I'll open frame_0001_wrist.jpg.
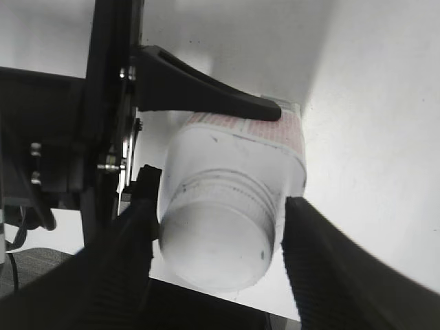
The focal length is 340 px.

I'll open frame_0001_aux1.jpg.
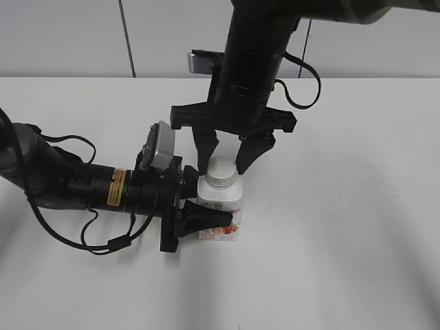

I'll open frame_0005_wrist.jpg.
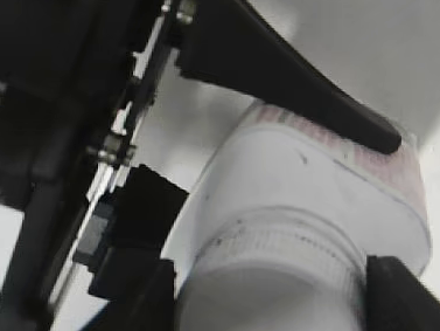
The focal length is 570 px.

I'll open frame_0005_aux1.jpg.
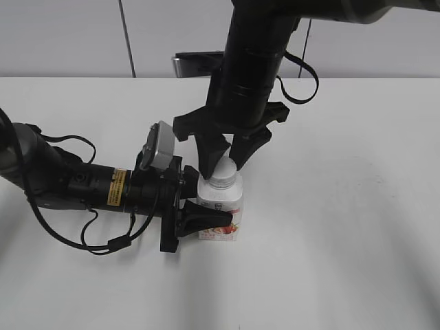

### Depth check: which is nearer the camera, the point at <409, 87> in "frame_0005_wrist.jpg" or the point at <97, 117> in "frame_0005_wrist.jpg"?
point at <97, 117> in "frame_0005_wrist.jpg"

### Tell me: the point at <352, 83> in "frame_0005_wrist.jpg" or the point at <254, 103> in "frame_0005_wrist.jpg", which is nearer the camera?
point at <254, 103> in "frame_0005_wrist.jpg"

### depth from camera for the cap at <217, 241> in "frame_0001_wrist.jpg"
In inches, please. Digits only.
4.1

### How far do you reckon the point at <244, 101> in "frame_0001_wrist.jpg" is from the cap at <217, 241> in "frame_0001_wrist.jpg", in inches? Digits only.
2.7

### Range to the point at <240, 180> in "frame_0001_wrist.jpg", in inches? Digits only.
4.4

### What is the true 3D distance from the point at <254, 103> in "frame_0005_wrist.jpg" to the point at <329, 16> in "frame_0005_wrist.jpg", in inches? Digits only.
2.6

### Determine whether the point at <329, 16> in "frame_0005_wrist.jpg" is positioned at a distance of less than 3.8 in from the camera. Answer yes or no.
No.

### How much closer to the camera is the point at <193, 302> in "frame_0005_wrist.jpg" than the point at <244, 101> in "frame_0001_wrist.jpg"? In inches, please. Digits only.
1.6

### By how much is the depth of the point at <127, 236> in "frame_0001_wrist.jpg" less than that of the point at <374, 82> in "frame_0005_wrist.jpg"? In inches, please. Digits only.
4.7

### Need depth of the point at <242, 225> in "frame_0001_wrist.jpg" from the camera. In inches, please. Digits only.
4.0

